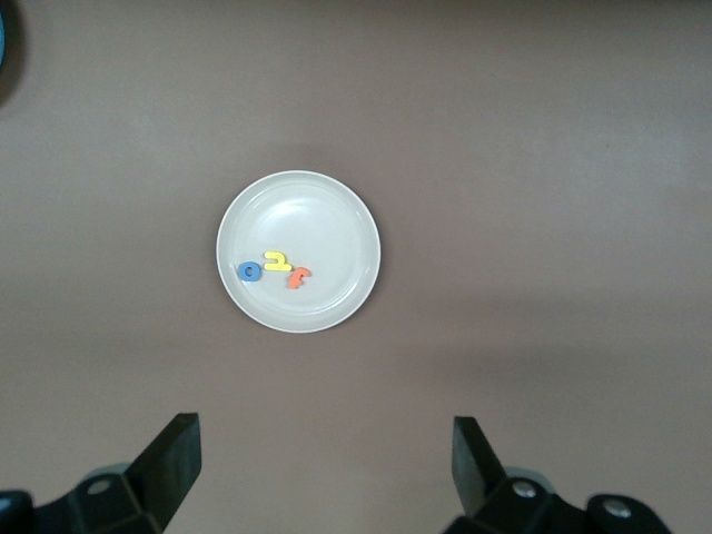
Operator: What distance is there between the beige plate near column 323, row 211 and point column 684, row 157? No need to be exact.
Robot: Looks like 18 inches.
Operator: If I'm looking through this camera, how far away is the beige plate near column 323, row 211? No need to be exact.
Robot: I'd say 21 inches.
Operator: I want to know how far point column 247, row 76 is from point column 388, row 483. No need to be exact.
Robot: Somewhere around 22 inches.
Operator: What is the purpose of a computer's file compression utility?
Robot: A file compression utility reduces the size of files so that they occupy less storage space and can be transferred more quickly.
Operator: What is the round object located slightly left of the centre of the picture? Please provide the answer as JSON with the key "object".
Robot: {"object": "plate"}
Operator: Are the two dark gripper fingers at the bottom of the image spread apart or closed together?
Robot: The two gripper fingers are spread apart.
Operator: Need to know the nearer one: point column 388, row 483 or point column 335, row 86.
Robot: Point column 335, row 86, it seems.
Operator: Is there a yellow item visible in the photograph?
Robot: Yes, there is.
